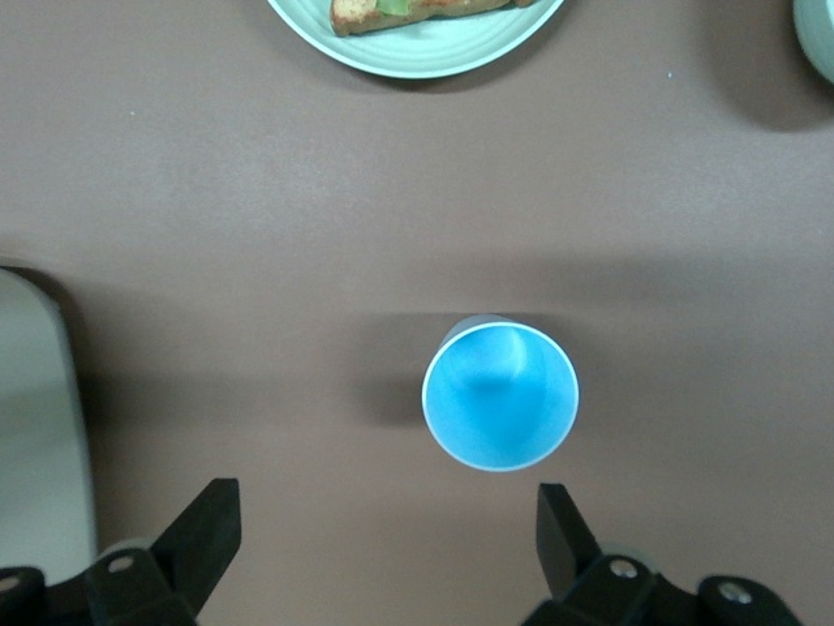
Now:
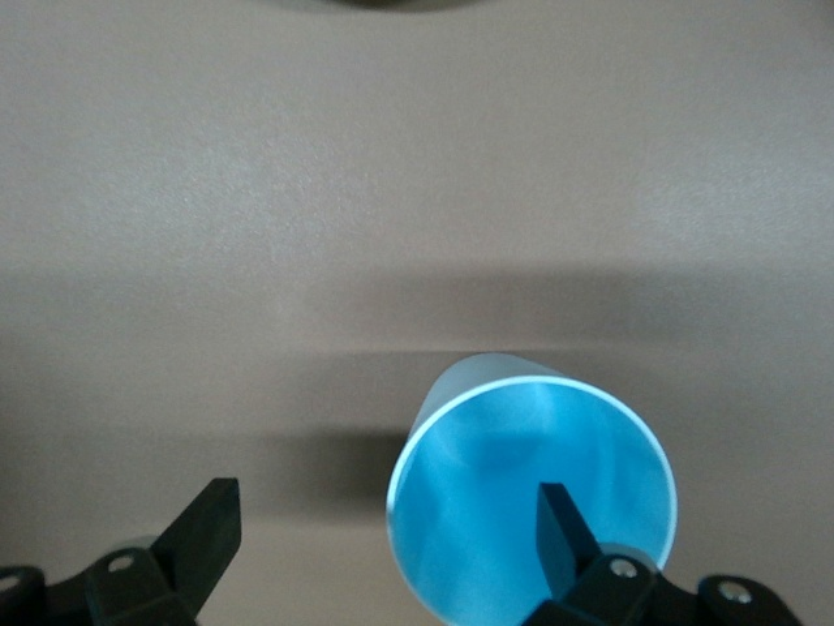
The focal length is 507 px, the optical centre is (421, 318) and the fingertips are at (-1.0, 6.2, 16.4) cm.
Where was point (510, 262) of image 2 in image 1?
[502, 253]
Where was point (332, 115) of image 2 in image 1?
[384, 159]
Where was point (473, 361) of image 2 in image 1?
[473, 319]
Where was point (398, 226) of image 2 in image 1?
[425, 231]
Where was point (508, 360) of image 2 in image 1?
[496, 318]
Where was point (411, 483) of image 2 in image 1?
[432, 393]
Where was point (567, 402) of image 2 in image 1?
[530, 343]
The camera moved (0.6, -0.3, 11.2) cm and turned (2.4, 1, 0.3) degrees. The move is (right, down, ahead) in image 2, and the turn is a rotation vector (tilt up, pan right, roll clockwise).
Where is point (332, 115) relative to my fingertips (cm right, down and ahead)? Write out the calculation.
Match in image 1: (384, 159)
Lens distortion: small
With the camera's turn undone = (384, 159) rotated by (-2.4, -1, -0.3) degrees = (375, 182)
Parallax in y = 182 - 115 = 67 px
Pixels from centre = 182 - 318 = -136 px
Depth = (focal length * move down - pixels from centre * move ahead) / parallax = (507 * (-0.3) - (-136) * 11.2) / 67 = (-152.1 - (-1523.2)) / 67 = 1371.1 / 67 = 20.5 cm
Right of the camera = (x - centre x) * depth / focal length = (332 - 421) * 20.5 / 507 = -3.6 cm
Down from the camera = (y - centre y) * depth / focal length = (115 - 318) * 20.5 / 507 = -8.2 cm
From the fingertips = (right, down, depth) - fingertips = (-3.6, -8.2, 20.5) - (-1.0, 6.2, 16.4) = (-2.6, -14.4, 4.1) cm
Between the fingers? no
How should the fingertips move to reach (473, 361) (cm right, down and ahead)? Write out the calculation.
Match in image 1: (473, 319)
Lens distortion: small
With the camera's turn undone = (473, 319) rotated by (-2.4, -1, -0.3) degrees = (464, 340)
Parallax in y = 340 - 361 = -21 px
Pixels from centre = 340 - 318 = 22 px
Depth = (focal length * move down - pixels from centre * move ahead) / parallax = (507 * (-0.3) - 22 * 11.2) / (-21) = (-152.1 - 246.4) / (-21) = -398.5 / (-21) = 19.0 cm
Right of the camera = (x - centre x) * depth / focal length = (473 - 421) * 19.0 / 507 = 1.9 cm
Down from the camera = (y - centre y) * depth / focal length = (361 - 318) * 19.0 / 507 = 1.6 cm
From the fingertips = (right, down, depth) - fingertips = (1.9, 1.6, 19.0) - (-1.0, 6.2, 16.4) = (2.9, -4.6, 2.6) cm
Between the fingers? no
